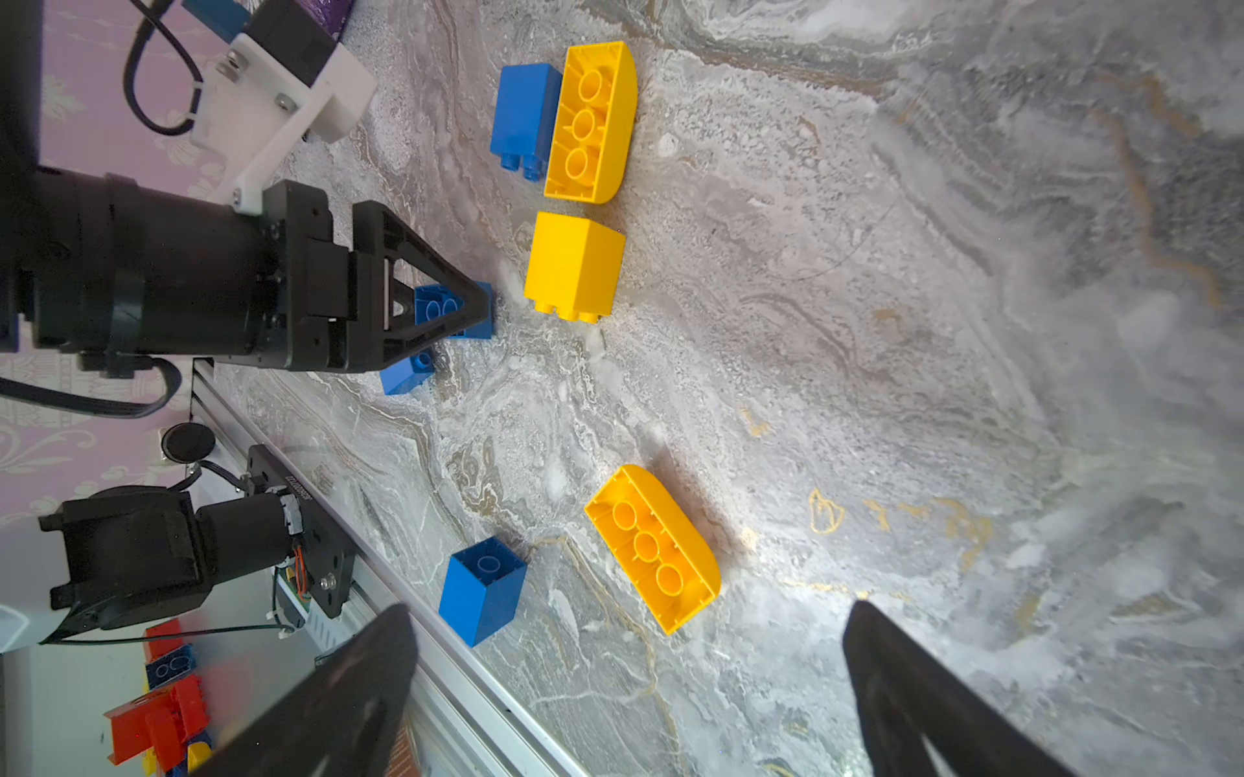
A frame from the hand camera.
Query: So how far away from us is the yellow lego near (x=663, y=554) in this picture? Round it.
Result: approx. 19 cm
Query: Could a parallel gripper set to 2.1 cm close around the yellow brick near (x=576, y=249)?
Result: no
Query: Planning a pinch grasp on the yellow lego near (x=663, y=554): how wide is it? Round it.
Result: approx. 4 cm
